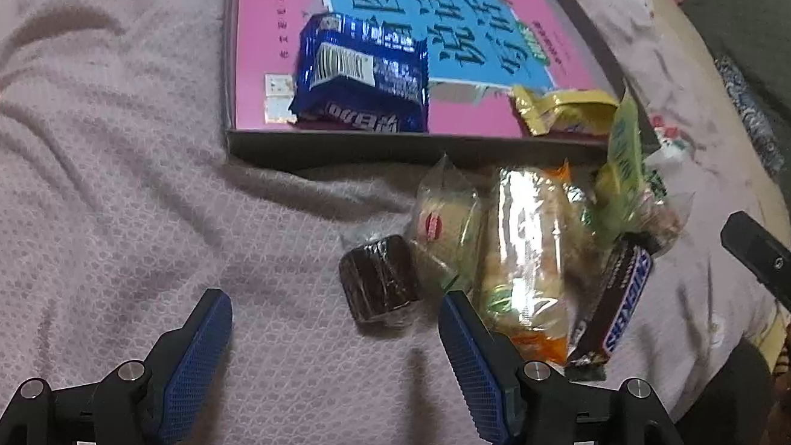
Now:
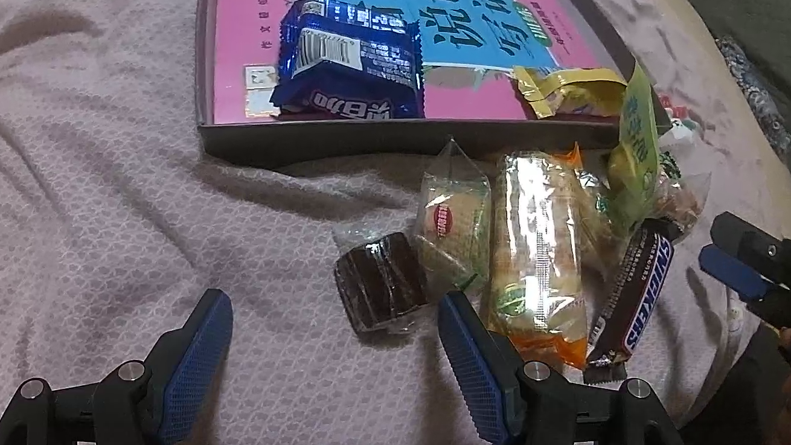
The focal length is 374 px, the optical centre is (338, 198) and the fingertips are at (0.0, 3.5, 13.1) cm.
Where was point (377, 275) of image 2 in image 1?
[373, 274]
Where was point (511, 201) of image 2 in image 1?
[503, 210]
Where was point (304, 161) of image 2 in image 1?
[319, 166]
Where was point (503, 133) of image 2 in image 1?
[500, 148]
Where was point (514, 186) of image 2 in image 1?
[507, 197]
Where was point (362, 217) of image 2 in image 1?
[368, 219]
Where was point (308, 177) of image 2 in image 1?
[323, 181]
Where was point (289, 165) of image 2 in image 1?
[305, 169]
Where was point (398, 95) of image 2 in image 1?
[406, 109]
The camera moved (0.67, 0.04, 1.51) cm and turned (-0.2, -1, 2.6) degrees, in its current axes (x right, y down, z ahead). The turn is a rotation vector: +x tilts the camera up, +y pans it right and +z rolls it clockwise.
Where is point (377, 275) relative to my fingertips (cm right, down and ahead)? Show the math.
Same point in image 1: (373, 274)
Lens distortion: small
Without the rotation = (373, 274) rotated by (0.2, 1, -2.6) degrees = (383, 271)
Disparity in x = 383 − 377 = 6 px, too small to triangulate
Depth by eye ≈ 12.0 cm
Right of the camera = (x − centre x) × depth / focal length = (377 − 338) × 12.0 / 374 = 1.3 cm
Down from the camera = (y − centre y) × depth / focal length = (275 − 198) × 12.0 / 374 = 2.5 cm
Offset = (right, down, depth) − fingertips = (1.3, 2.5, 12.0) − (0.0, 3.5, 13.1) = (1.3, -1.0, -1.1) cm
Would closing now pinch that exact spot? maybe
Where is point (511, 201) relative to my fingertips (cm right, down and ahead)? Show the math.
Same point in image 1: (503, 210)
Lens distortion: small
Without the rotation = (503, 210) rotated by (0.2, 1, -2.6) degrees = (511, 201)
Disparity in x = 511 − 511 = 0 px, too small to triangulate
Depth by eye ≈ 14.1 cm
Right of the camera ≈ 7.1 cm
Down from the camera ≈ 0.1 cm
Offset = (right, down, depth) − fingertips = (7.1, 0.1, 14.1) − (0.0, 3.5, 13.1) = (7.1, -3.4, 1.0) cm
Would closing now pinch that exact spot? no
